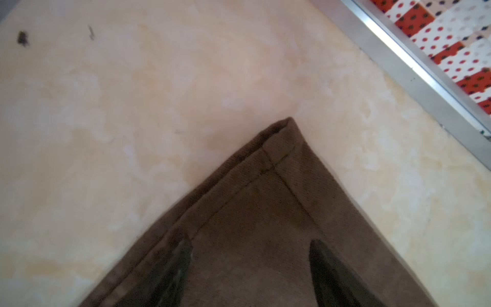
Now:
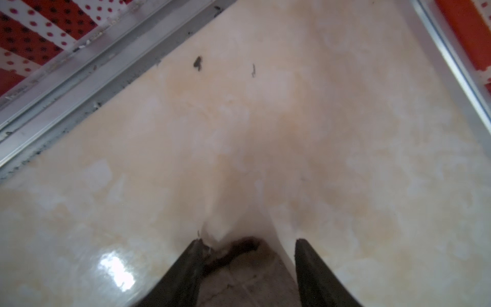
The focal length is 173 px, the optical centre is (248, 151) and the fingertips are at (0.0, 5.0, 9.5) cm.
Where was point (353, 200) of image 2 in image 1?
[238, 140]
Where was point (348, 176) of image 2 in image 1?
[227, 117]
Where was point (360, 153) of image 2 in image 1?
[235, 91]
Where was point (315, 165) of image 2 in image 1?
[188, 115]
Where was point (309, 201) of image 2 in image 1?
[191, 152]
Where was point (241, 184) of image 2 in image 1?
[108, 153]
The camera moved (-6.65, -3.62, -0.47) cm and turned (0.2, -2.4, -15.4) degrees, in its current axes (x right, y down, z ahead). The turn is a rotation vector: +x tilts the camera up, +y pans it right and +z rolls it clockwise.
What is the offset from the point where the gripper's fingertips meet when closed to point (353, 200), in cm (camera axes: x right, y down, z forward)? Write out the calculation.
Match in image 1: (238, 140)
Lens distortion: small
Without the rotation = (238, 140) rotated by (-0.2, 2.4, 15.4) degrees = (248, 139)
Parallax in x = 248 − 353 = -105 px
Pixels from centre = 248 − 248 = 0 px
Depth = (focal length × move right − pixels from centre × move ahead) ÷ parallax = (173 × (-6.65) − 0 × (-0.47)) ÷ (-105) = (-1150.45 − 0) ÷ (-105) = -1150.45 ÷ (-105) = 11.0 cm
Right of the camera ≈ 6.7 cm
Down from the camera ≈ 2.9 cm
From the fingertips = (right, down, depth) − fingertips = (6.7, 2.9, 11.0) − (0.0, 5.0, 9.5) = (6.7, -2.1, 1.5) cm
Between the fingers? no
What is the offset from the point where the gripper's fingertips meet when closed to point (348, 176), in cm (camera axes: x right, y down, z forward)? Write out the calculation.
Match in image 1: (227, 117)
Lens distortion: small
Without the rotation = (227, 117) rotated by (-0.2, 2.4, 15.4) degrees = (244, 114)
Parallax in x = 244 − 348 = -104 px
Pixels from centre = 244 − 248 = -4 px
Depth = (focal length × move right − pixels from centre × move ahead) ÷ parallax = (173 × (-6.65) − (-4) × (-0.47)) ÷ (-104) = (-1150.45 − 1.88) ÷ (-104) = -1152.33 ÷ (-104) = 11.1 cm
Right of the camera = (x − centre x) × depth ÷ focal length = (348 − 248) × 11.1 ÷ 173 = 6.4 cm
Down from the camera = (y − centre y) × depth ÷ focal length = (176 − 151) × 11.1 ÷ 173 = 1.6 cm
From the fingertips = (right, down, depth) − fingertips = (6.4, 1.6, 11.1) − (0.0, 5.0, 9.5) = (6.4, -3.4, 1.6) cm
Between the fingers? no
